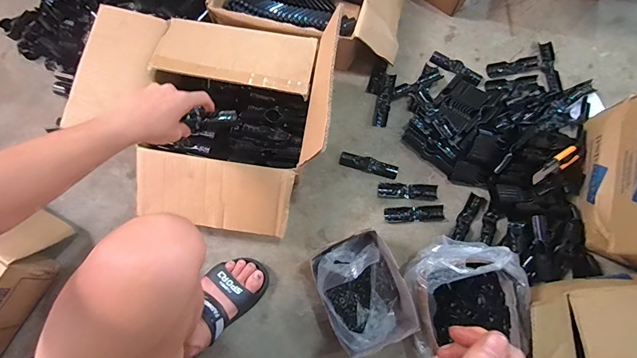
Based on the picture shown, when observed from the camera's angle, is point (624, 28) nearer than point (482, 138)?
No

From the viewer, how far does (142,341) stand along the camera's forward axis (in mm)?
375

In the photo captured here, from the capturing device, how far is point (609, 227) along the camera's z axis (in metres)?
0.678

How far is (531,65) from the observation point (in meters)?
0.879

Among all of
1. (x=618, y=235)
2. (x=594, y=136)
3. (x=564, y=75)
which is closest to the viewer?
(x=618, y=235)

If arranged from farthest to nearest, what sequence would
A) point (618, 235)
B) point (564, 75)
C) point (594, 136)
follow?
1. point (564, 75)
2. point (594, 136)
3. point (618, 235)

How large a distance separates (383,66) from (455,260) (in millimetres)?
478

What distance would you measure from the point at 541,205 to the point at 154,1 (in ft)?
3.120

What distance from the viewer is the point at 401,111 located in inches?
33.32

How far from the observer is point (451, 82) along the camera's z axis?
33.50 inches

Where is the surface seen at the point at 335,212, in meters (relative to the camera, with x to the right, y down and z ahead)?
(0.038, 0.075, 0.806)

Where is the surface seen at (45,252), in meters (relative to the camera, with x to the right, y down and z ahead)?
(-0.530, 0.143, 0.705)

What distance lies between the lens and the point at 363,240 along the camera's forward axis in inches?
29.02

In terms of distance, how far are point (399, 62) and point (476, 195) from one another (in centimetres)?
35.6

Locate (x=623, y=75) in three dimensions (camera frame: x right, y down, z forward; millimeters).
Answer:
(734, -248, 874)

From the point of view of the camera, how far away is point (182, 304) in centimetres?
38.9

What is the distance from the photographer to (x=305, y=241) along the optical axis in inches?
31.01

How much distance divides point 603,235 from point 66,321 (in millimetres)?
868

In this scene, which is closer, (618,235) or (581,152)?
(618,235)

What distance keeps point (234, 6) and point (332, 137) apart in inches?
14.62

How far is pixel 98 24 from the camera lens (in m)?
0.705

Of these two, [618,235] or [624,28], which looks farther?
[624,28]

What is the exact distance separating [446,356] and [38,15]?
3.537ft
